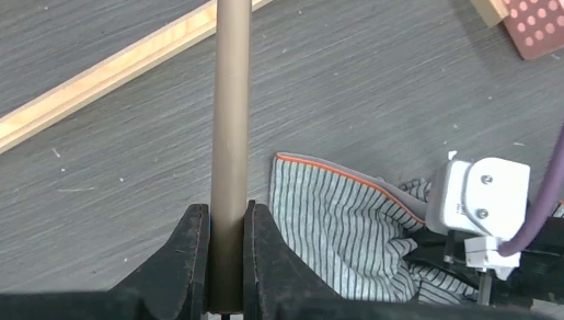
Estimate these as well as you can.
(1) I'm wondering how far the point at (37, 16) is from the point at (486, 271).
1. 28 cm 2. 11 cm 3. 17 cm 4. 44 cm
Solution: 4
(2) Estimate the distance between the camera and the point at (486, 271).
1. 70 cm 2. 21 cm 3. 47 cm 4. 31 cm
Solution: 4
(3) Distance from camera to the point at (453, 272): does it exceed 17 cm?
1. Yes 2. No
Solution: 1
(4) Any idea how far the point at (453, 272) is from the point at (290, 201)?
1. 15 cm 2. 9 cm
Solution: 1
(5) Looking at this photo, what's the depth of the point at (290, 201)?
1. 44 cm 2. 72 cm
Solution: 1
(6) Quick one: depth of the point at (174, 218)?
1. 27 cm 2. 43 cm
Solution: 2
